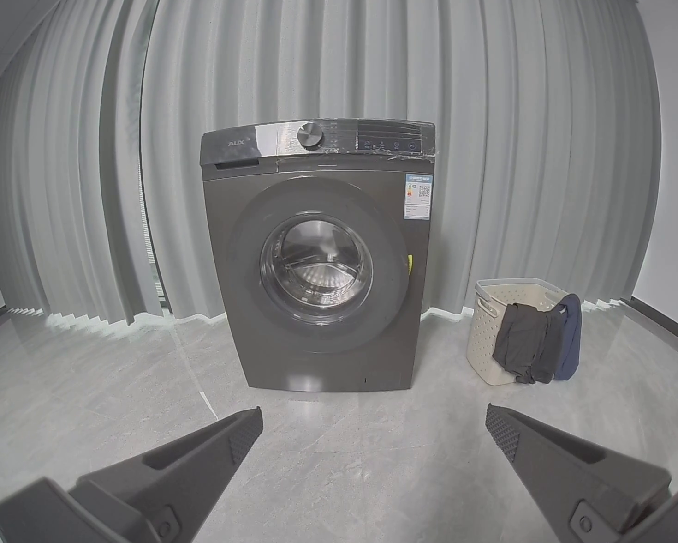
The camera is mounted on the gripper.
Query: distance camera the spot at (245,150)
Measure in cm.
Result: approximately 54.5 cm
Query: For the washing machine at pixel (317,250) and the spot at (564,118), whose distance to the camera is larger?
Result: the spot at (564,118)
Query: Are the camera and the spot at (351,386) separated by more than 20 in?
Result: yep
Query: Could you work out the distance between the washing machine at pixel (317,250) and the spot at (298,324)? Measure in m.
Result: approximately 0.218 m
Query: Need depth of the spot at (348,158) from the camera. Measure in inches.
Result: approximately 21.2 in
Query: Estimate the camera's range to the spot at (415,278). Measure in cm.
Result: approximately 63.2 cm
